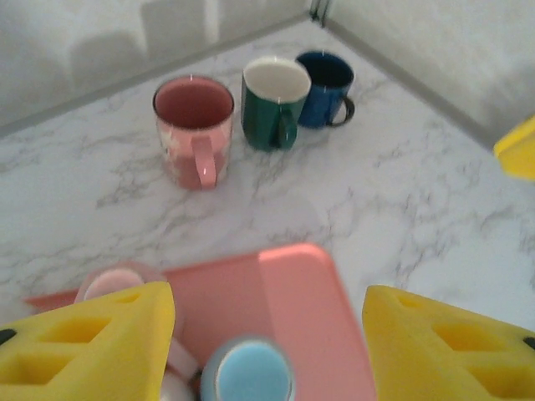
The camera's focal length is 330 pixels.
Towing the light blue mug at (247, 369) and the pale pink mug at (194, 106) away from the lens together, is the light blue mug at (247, 369) the trailing one?
(A) yes (B) no
A

If the image is revealed gradually from the bottom up, which of the light blue mug at (247, 369) or the handle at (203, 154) appears first?
(A) the light blue mug (B) the handle
A

Suppose the pale pink mug at (194, 106) were placed in the light blue mug at (247, 369)'s spot. Would it appear smaller in the camera image than it does now?
(A) no (B) yes
A

